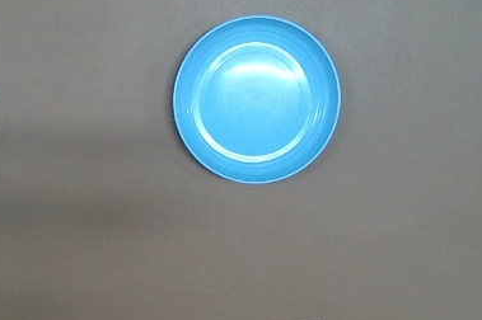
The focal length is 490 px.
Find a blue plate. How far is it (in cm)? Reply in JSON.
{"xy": [256, 90], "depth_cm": 59.5}
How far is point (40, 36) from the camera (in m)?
0.588
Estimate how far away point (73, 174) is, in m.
0.615
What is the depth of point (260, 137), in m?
0.603
